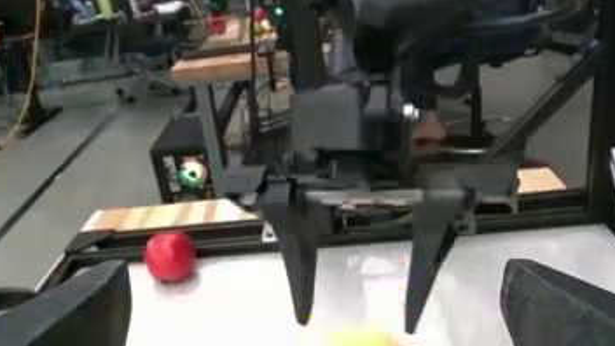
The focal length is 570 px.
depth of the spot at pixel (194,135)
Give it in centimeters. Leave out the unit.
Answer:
247.2
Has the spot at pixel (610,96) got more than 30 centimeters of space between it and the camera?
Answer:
Yes
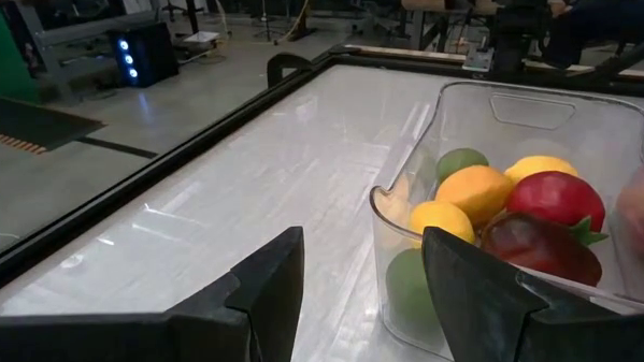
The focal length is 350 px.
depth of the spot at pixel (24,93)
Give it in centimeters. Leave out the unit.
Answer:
284.4
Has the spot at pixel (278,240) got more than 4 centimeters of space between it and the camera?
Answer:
Yes
